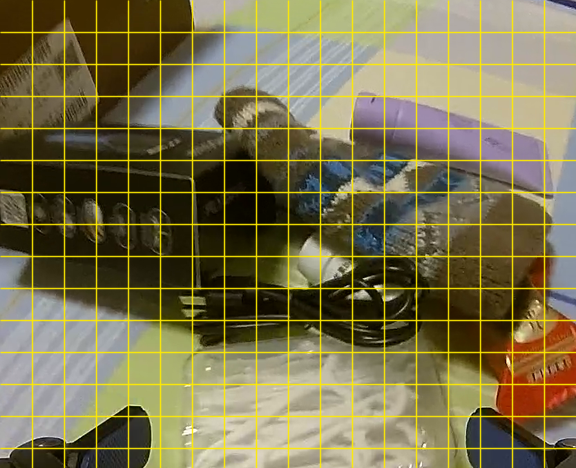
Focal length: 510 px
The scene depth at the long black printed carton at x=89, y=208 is 18.8 cm.
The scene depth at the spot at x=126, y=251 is 18.8 cm.
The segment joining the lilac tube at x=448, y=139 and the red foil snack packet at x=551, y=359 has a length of 12.9 cm.
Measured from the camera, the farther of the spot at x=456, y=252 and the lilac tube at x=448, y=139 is the lilac tube at x=448, y=139.
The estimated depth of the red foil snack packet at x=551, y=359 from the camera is 16.0 cm.
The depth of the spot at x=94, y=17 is 29.0 cm.
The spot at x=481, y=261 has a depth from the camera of 16.1 cm.
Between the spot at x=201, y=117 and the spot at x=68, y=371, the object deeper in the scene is the spot at x=201, y=117.
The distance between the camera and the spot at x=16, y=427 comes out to 18.2 cm.
